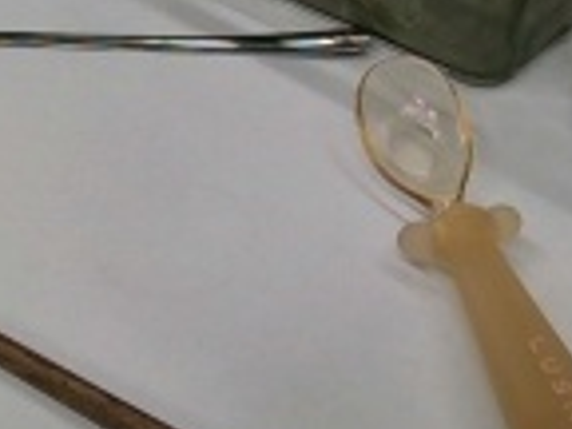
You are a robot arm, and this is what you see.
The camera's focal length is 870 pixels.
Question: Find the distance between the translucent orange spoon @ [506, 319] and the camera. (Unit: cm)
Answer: I'd estimate 17.4 centimeters.

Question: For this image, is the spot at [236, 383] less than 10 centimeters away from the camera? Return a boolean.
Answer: False

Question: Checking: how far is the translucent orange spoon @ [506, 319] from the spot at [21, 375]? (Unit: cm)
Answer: The distance is about 10.0 centimeters.

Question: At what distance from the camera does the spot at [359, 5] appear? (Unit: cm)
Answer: Roughly 26.3 centimeters.

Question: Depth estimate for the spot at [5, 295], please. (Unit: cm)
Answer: Maybe 19.6 centimeters.

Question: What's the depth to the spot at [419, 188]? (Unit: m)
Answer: It's about 0.215 meters away.

